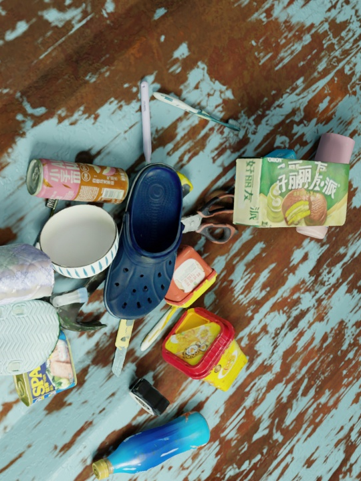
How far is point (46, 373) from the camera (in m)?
0.92
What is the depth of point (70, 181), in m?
0.90
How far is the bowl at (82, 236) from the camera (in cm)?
92.2
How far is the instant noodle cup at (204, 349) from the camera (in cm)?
108.8
